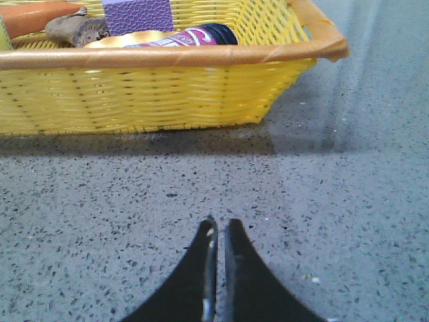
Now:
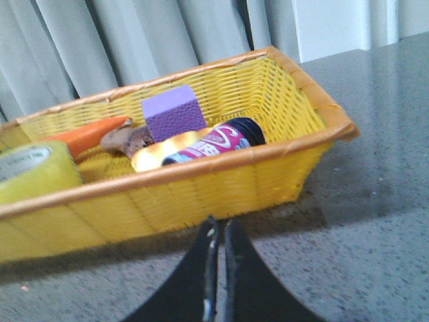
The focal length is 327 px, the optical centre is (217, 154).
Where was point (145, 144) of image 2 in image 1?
[99, 37]
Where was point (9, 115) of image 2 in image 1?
out of view
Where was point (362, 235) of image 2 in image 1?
[316, 166]
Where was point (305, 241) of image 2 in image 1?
[259, 164]
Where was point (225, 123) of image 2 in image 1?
[198, 27]
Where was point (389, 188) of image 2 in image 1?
[350, 128]
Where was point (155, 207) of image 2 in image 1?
[103, 99]
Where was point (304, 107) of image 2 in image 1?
[290, 24]
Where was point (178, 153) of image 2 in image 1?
[139, 44]
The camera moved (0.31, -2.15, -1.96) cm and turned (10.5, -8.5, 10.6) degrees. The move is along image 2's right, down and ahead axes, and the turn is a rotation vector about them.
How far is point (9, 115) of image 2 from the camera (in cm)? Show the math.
Match in image 1: out of view, so can't triangulate
Depth by eye: about 65.9 cm
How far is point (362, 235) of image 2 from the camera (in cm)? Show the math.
Match in image 1: (316, 166)
Lens distortion: small
Without the rotation = (316, 166) rotated by (-10.5, 8.5, -10.6) degrees = (381, 205)
Parallax in y = 205 - 235 = -30 px
Pixels from centre = 205 - 154 = 51 px
Depth = (focal length * move down - pixels from centre * move ahead) / parallax = (327 * (-2.15) - 51 * (-1.96)) / (-30) = (-703.05 - (-99.96)) / (-30) = -603.09 / (-30) = 20.1 cm
